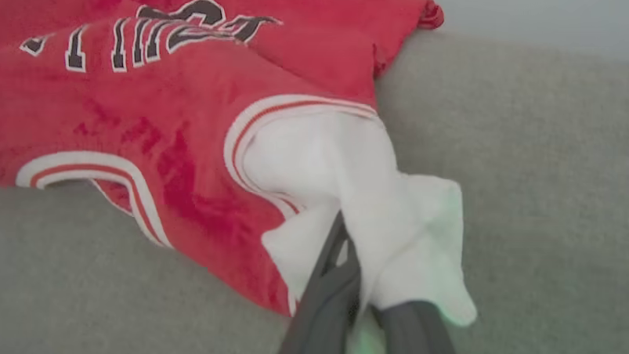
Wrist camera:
How far off is the surface at (545,165) from whoever took this picture?
A) 0.201 metres B) 0.334 metres
A)

how far is the surface at (143,300) from the surface at (545,165) in real life
A) 0.116 metres B) 0.933 metres C) 0.465 metres D) 0.232 metres
D)

What's the range from the camera to the garment @ (92,100)?
A) 0.259 metres B) 0.464 metres
A)

Any idea how far the surface at (29,313) is from the garment @ (92,100)?
A) 0.521 metres B) 0.207 metres C) 0.131 metres D) 0.328 metres
C)

How far is the surface at (59,309) located from the surface at (194,294)?
A) 0.144 metres B) 0.084 metres
B)

how much further back is the surface at (70,224) compared to the surface at (143,300)
A) 0.062 metres B) 0.035 metres
B)

Please estimate how far the surface at (168,271) lies from the surface at (70,224).
A) 0.178 metres B) 0.262 metres C) 0.083 metres D) 0.121 metres
C)

